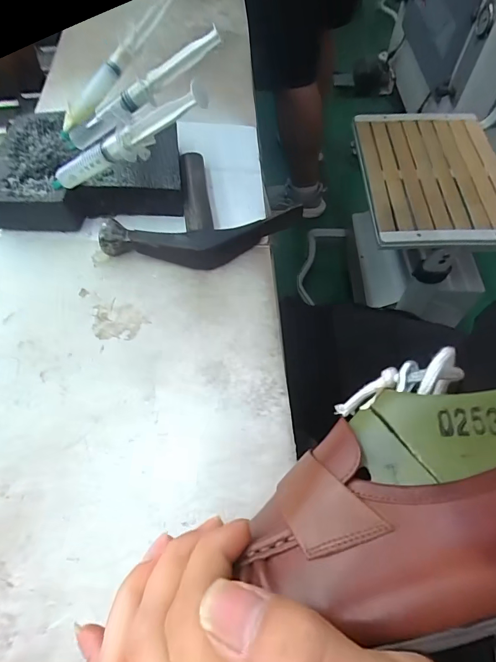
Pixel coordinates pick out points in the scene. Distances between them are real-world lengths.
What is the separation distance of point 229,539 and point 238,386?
128 mm

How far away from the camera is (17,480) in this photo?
24.3 centimetres

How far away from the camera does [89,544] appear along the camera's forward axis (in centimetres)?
22.9

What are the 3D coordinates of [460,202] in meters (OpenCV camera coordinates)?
(0.480, -0.290, 0.882)

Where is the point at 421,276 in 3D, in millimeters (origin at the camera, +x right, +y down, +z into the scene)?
(349, -110, 785)

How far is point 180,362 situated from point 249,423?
0.220ft

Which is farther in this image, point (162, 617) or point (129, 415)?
point (129, 415)

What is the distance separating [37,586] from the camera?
218 millimetres

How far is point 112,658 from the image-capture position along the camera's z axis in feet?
0.464

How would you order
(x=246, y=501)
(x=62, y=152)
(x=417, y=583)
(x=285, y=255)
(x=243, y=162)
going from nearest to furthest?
(x=417, y=583), (x=246, y=501), (x=62, y=152), (x=243, y=162), (x=285, y=255)

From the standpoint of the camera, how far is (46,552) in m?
0.226

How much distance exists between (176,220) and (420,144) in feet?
2.333

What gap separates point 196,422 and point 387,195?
69.0 cm

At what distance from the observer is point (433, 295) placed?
34.48 inches

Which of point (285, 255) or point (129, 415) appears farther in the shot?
point (285, 255)

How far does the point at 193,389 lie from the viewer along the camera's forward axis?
27.5 centimetres

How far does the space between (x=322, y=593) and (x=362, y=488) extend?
4.1cm

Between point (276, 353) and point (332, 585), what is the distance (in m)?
0.168

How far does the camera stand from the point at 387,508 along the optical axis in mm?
150

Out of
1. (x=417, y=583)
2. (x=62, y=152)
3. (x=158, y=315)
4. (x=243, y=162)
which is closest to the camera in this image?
(x=417, y=583)

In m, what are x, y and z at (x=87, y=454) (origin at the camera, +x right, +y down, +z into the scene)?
(-0.104, 0.080, 0.252)

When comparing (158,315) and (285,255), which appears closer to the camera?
(158,315)

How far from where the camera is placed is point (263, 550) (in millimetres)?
156
